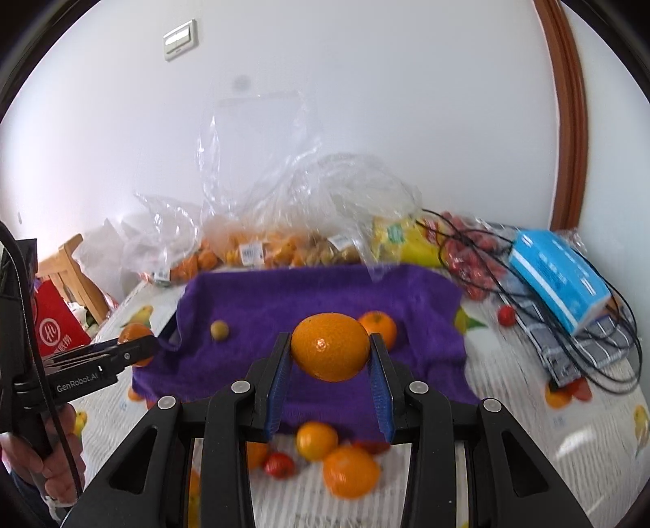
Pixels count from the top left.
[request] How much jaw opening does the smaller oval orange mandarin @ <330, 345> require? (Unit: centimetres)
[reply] 3 cm.
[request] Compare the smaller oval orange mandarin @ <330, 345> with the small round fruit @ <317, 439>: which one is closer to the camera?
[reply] The smaller oval orange mandarin.
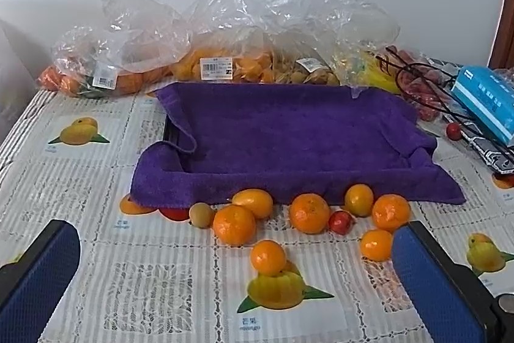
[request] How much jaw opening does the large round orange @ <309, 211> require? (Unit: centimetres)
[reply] 4 cm.
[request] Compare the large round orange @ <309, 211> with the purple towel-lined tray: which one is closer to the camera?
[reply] The large round orange.
